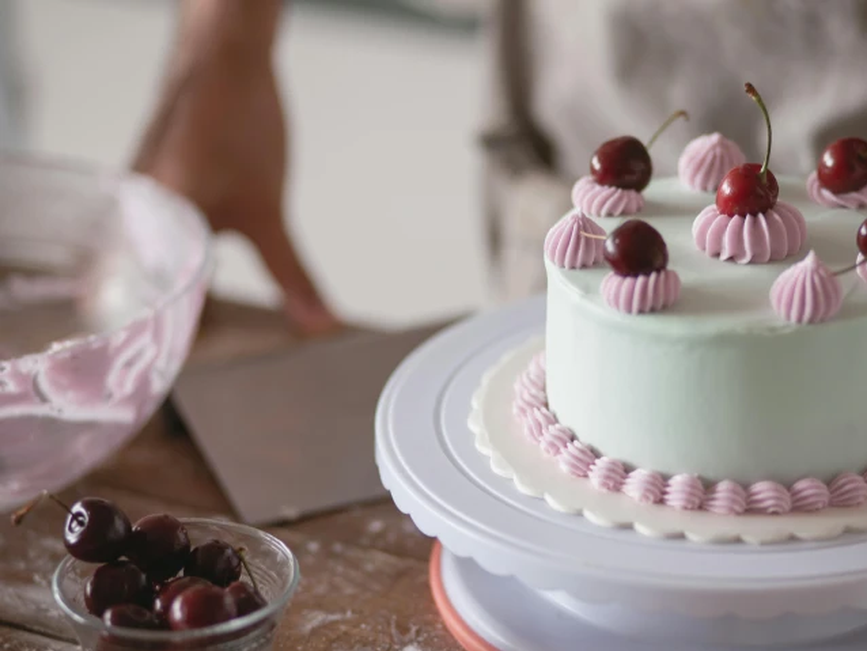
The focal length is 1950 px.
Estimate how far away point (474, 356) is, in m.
0.856
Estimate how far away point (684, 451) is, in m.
0.739
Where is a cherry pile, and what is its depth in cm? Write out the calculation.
Position in the image: (152, 568)
Edges: (14, 514), (256, 609)
Size in the image = sqrt((256 - 14)^2 + (609 - 514)^2) = 260 px
Physical size: about 9.5 cm
Distance from the camera = focal length * physical size / size in the image = 1950 * 9.5 / 260 = 71.2 cm
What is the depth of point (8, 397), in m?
0.811
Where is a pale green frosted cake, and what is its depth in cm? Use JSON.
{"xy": [744, 358], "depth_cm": 71.7}
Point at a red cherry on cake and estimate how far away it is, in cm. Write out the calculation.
Position in the image: (749, 178)
Edges: (742, 215), (760, 94)
Size in the image = sqrt((760 - 742)^2 + (215 - 94)^2) = 122 px
Physical size: about 4.7 cm
Distance from the camera = focal length * physical size / size in the image = 1950 * 4.7 / 122 = 75.1 cm
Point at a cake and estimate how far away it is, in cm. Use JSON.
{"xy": [745, 333], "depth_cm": 71.2}
